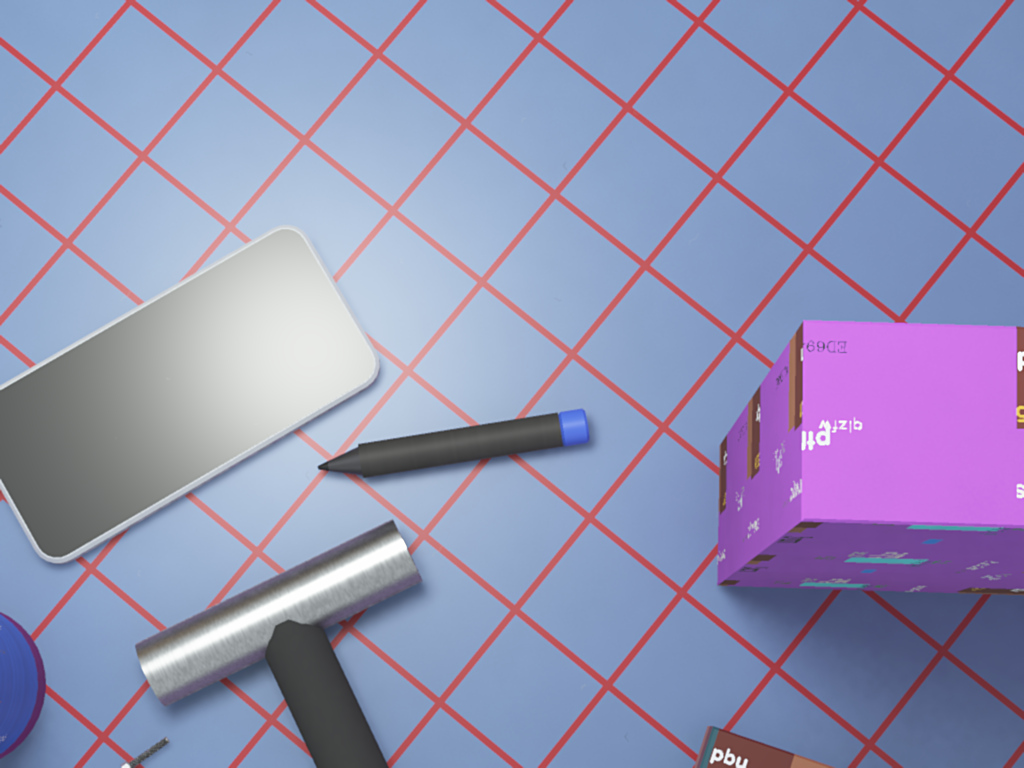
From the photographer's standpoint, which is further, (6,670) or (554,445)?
(554,445)

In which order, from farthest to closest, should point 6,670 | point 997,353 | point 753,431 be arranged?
point 6,670
point 753,431
point 997,353

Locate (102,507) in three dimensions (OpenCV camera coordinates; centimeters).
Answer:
(-16.1, 4.8, 87.5)

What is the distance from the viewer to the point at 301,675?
84.8 cm

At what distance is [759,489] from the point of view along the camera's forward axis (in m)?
0.722

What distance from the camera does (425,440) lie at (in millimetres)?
874

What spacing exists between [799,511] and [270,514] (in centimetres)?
32.3

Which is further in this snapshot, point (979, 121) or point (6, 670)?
point (979, 121)

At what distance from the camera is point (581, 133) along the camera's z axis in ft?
2.971

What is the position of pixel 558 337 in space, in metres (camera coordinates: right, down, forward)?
(0.019, -0.019, 0.893)

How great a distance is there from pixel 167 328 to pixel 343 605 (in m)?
0.133

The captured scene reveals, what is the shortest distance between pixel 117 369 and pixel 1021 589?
1.185ft

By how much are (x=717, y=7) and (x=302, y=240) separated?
195 mm

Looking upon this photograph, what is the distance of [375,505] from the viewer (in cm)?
88.3

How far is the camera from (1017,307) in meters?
0.893

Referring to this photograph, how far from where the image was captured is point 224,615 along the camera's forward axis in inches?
33.55

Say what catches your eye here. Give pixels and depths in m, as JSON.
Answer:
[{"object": "phone", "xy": [178, 393], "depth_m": 0.882}, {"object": "marker", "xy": [463, 444], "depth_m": 0.873}]

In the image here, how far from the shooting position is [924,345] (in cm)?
61.3
